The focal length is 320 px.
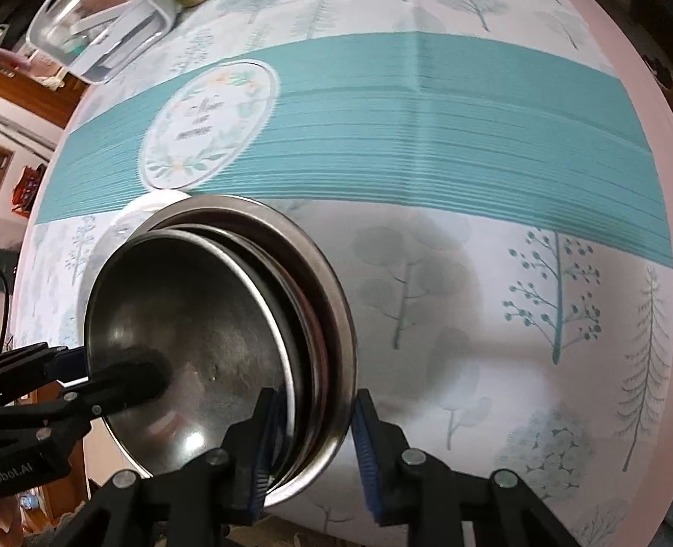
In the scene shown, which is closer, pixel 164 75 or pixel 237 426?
pixel 237 426

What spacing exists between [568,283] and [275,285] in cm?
19.7

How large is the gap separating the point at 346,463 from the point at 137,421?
0.142m

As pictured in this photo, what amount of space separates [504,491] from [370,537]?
0.584 feet

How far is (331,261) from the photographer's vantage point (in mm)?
226

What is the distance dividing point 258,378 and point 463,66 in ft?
1.038

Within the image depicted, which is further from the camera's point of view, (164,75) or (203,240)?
(164,75)

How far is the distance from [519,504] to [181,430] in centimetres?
14.7

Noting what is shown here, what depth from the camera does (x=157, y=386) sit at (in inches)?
5.02

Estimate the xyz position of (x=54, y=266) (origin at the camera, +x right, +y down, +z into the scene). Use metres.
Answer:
(-0.455, -0.032, 0.356)

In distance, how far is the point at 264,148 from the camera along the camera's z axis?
270mm

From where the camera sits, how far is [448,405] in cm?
18.1

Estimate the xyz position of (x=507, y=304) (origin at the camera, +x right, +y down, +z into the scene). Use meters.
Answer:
(0.115, 0.017, 0.186)

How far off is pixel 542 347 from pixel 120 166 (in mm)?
512

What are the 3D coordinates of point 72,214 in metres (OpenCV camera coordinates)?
(-0.422, -0.116, 0.367)

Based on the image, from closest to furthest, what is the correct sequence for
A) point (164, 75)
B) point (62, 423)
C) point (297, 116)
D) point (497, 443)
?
point (62, 423) < point (497, 443) < point (297, 116) < point (164, 75)

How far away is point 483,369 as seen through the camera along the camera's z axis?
0.181 metres

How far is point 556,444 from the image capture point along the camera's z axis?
15.1cm

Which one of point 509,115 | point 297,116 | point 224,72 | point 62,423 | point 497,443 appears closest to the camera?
point 62,423

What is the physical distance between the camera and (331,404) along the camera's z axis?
0.358ft

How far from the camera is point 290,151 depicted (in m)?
0.260

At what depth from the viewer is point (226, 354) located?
13.5 cm

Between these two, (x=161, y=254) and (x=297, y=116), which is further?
(x=297, y=116)
